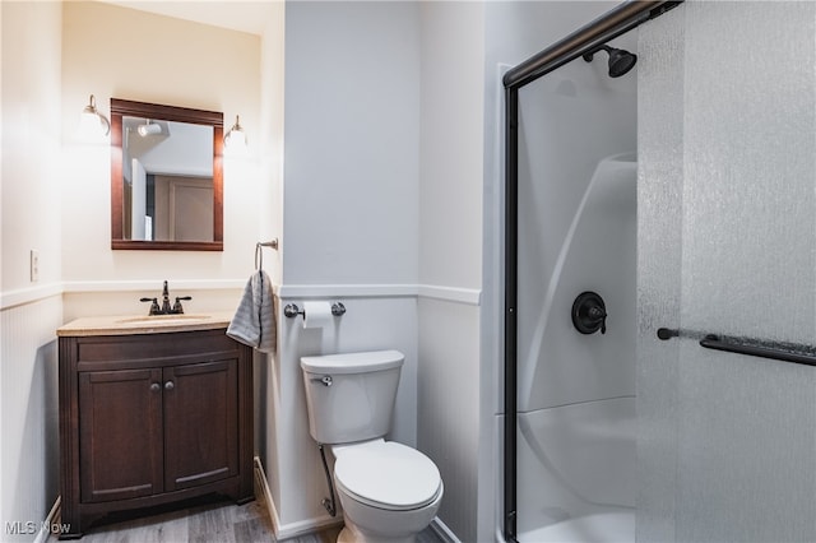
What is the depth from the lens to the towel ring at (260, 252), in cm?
218.7
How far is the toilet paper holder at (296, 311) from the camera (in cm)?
192.2
